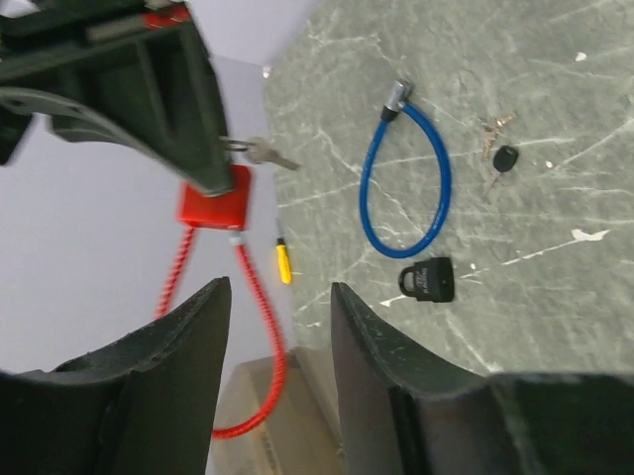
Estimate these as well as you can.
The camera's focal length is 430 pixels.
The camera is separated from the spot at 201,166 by 0.203m.
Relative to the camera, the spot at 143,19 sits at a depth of 0.195m.
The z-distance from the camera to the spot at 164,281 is 0.772m.
